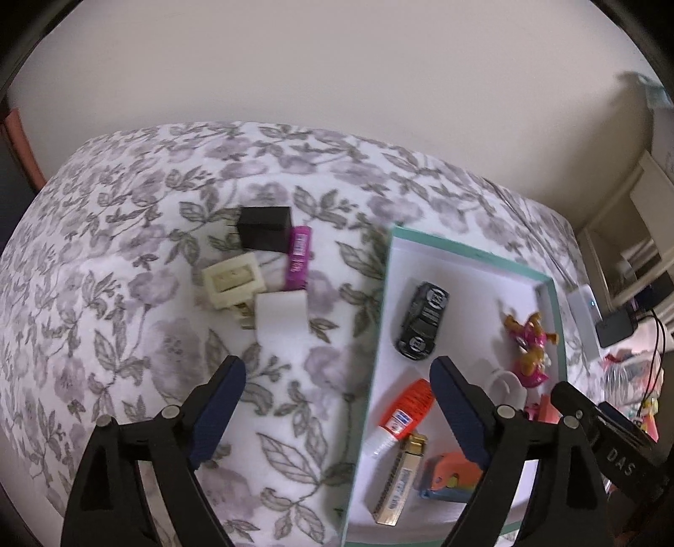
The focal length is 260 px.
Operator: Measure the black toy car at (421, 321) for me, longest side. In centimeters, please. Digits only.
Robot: 6.9
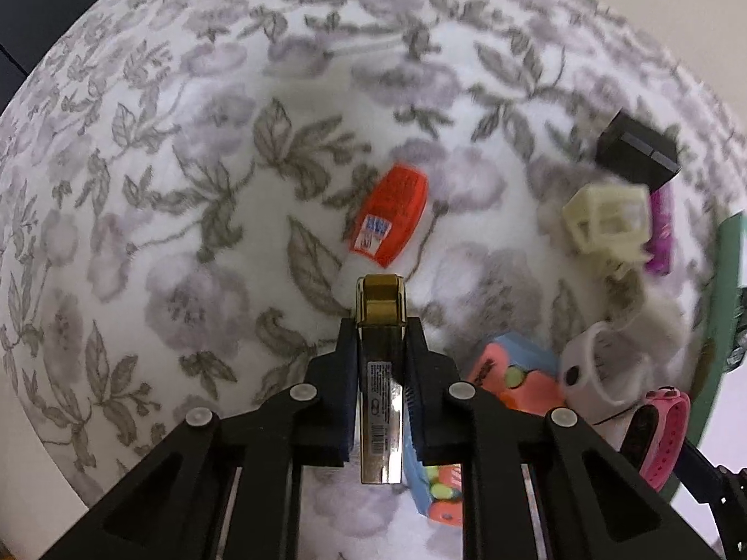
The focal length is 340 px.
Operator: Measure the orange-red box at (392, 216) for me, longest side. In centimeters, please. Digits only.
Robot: 5.2
